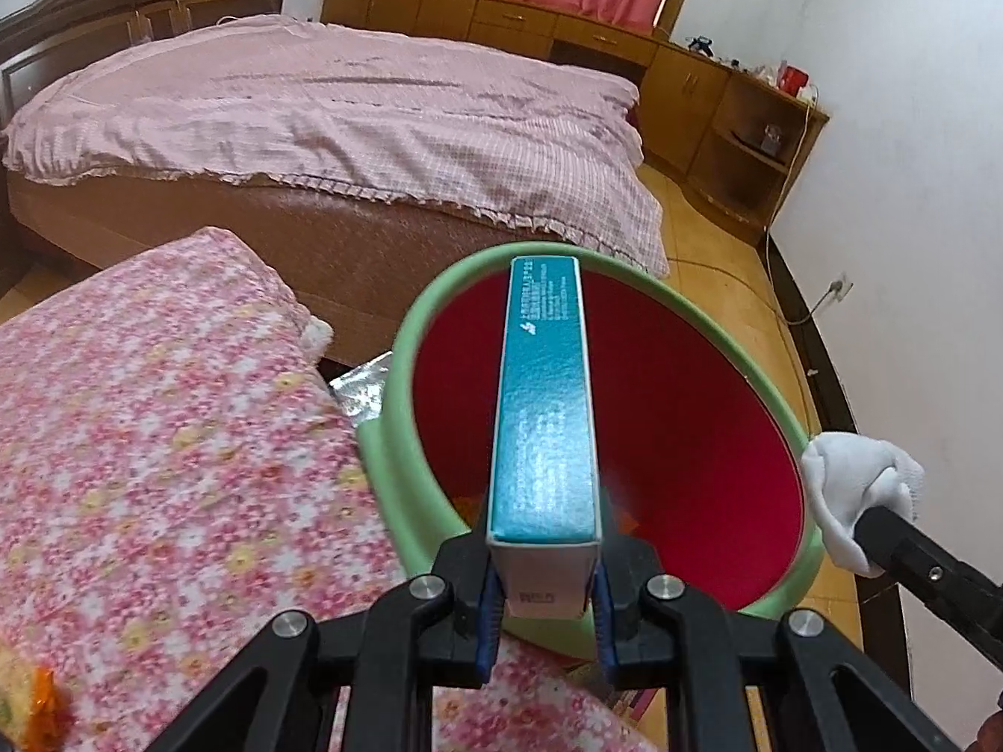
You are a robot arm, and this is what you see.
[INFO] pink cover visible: Yes.
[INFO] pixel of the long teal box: <548, 405>
